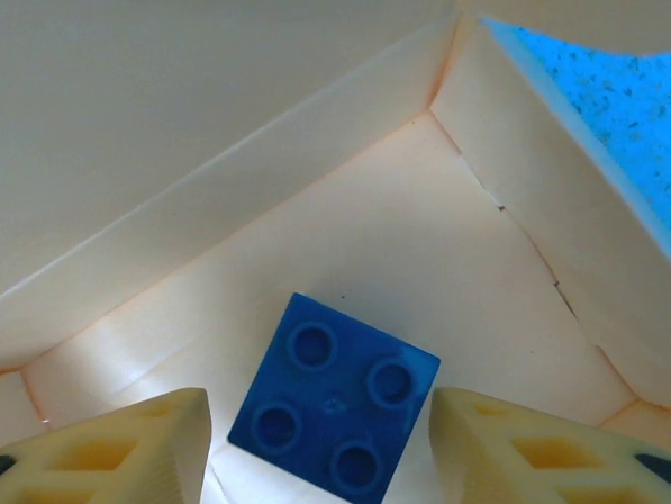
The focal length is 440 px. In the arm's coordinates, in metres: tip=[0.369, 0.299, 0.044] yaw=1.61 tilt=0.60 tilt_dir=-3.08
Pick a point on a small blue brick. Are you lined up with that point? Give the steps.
Small blue brick: pixel (334, 417)
Spot straight below the gripper: (319, 409)
Offset right in the picture ~ 0.003 m
Offset up in the picture ~ 0.001 m
Picture right, in the arm's axes = (cos(yaw), sin(yaw)) = (cos(1.61), sin(1.61)) = (-0.039, 0.999)
Picture up, in the arm's axes = (-sin(yaw), cos(yaw)) = (-0.999, -0.039)
Move = offset right * picture right + offset up * picture up = 0.003 * (-0.039, 0.999) + 0.001 * (-0.999, -0.039) = (-0.001, 0.003) m
Goal = tip + move = (0.369, 0.299) + (-0.001, 0.003) = (0.368, 0.302) m
Distance to move = sqrt((-0.001)**2 + 0.003**2) = 0.003 m
Lined up (within 0.02 m)? 0.003 < 0.02, so yes
